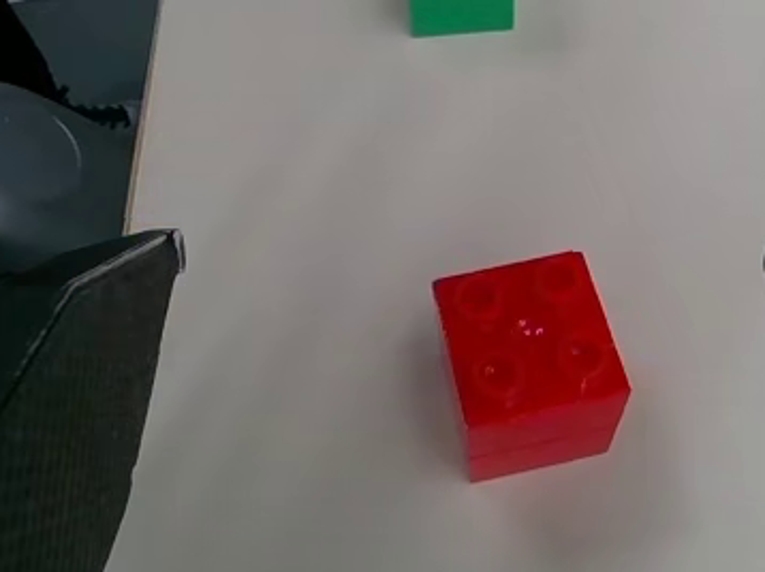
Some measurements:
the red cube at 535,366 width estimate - 29 mm
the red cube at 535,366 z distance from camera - 148 mm
